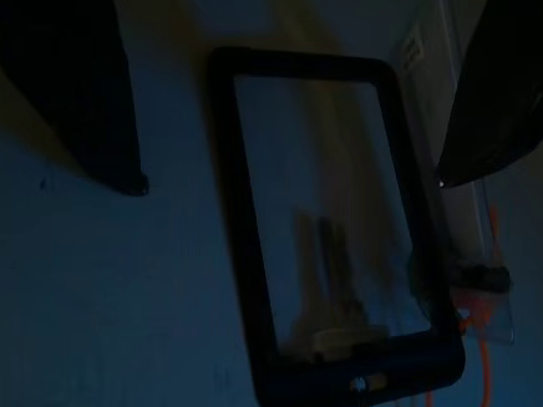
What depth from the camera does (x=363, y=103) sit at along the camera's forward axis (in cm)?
16.9

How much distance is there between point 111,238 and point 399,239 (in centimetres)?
9.6

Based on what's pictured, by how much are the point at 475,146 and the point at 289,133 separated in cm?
5.9

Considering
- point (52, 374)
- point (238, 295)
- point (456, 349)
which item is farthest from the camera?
point (456, 349)

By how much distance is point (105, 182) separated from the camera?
0.324ft

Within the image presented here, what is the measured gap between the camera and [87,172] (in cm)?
9.5

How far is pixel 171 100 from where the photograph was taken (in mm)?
121

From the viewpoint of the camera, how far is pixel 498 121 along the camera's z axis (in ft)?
0.298

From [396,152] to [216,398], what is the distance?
4.13 inches

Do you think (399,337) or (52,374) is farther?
(399,337)

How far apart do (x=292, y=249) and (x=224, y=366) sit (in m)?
0.038

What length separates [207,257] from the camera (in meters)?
0.113

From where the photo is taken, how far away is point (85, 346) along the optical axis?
0.091 meters

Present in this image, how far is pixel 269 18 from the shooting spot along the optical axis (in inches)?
6.23

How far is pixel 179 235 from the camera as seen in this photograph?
11.0 centimetres

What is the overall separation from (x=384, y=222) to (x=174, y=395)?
0.292ft

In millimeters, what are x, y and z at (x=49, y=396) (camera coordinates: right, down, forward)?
(-40, 35, 85)

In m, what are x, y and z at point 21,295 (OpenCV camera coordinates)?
(-0.046, 0.017, 0.087)

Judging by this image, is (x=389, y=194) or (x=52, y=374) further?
(x=389, y=194)

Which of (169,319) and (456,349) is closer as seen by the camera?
(169,319)

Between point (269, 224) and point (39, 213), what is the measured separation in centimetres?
5.7

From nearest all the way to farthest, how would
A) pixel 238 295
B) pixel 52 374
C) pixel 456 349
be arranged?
pixel 52 374 → pixel 238 295 → pixel 456 349

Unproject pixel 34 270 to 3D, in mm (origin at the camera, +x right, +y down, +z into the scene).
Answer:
(-45, 13, 90)
